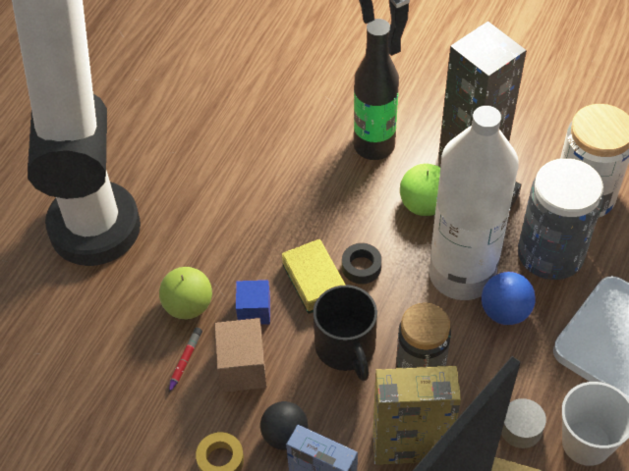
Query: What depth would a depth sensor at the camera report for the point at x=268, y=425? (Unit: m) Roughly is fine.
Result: Roughly 1.3 metres from the viewpoint.
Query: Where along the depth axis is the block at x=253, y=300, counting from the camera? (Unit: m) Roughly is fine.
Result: I'd say 1.4 metres.
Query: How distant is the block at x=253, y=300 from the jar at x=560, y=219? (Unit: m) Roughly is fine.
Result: Roughly 0.4 metres in a straight line.
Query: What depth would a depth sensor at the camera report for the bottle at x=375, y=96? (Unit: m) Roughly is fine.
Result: Somewhere near 1.5 metres.
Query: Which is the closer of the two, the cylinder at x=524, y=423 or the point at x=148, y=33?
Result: Should be the cylinder at x=524, y=423.
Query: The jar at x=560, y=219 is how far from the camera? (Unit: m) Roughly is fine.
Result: 1.4 metres or so.
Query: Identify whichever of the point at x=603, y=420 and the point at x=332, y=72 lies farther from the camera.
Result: The point at x=332, y=72 is more distant.
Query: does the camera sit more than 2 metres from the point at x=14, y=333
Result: no
